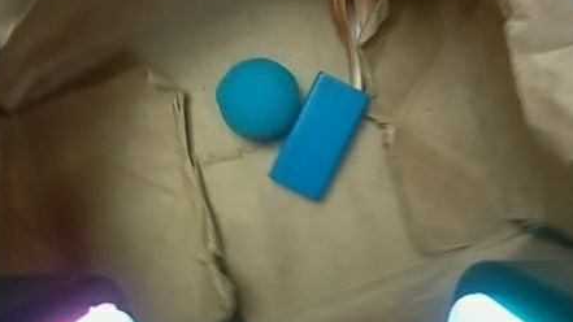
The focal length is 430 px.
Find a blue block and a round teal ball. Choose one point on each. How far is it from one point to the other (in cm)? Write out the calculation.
Blue block: at (321, 138), depth ≈ 21.9 cm
Round teal ball: at (257, 98), depth ≈ 21.3 cm
Difference in the image plane ≈ 3.8 cm
Depth difference = 21.9 − 21.3 = 0.6 cm
Total distance = √(difference in the image plane² + depth difference²) = √(3.8² + 0.6²) = 3.8 cm
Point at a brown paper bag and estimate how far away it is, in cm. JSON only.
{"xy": [508, 30], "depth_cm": 13.8}
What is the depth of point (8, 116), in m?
0.223
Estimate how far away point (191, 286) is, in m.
0.222
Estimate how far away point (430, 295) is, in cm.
22.4
